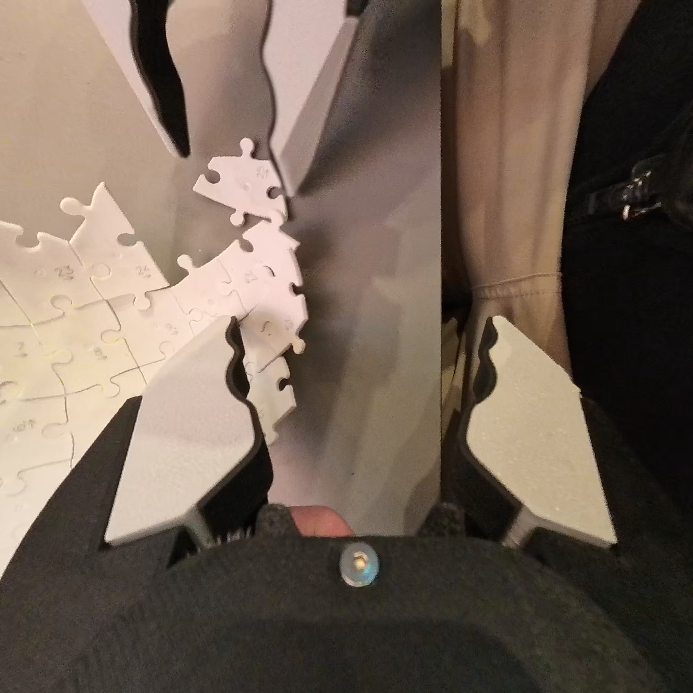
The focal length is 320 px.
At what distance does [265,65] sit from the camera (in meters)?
0.090

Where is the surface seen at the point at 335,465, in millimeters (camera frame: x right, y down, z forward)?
(-5, 54, 150)

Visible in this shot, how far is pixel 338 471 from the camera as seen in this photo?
0.150 metres

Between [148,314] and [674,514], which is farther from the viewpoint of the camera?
[148,314]

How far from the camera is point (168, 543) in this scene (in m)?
0.057

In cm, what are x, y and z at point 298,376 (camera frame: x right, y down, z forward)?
(-2.1, 1.3, 14.7)

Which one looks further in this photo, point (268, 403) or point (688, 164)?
point (268, 403)

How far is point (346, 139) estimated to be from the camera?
0.137 meters

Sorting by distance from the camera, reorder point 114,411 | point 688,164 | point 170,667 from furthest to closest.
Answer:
1. point 114,411
2. point 688,164
3. point 170,667

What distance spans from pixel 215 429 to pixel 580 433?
3.31 inches

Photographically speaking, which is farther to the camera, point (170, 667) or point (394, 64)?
point (394, 64)

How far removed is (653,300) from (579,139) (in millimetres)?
73

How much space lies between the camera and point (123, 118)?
0.458 feet

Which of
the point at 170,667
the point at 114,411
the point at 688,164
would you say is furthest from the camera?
the point at 114,411

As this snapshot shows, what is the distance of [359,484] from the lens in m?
0.150

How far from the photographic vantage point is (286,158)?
0.112 meters

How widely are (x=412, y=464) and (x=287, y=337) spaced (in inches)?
3.19

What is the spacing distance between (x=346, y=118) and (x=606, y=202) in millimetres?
106

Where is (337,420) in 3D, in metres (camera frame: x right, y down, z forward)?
(-0.004, 0.033, 0.148)

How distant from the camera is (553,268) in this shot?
13.2cm

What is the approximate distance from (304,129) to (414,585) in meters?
0.121

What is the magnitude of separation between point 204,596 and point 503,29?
8.39 inches

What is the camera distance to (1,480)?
0.349 ft
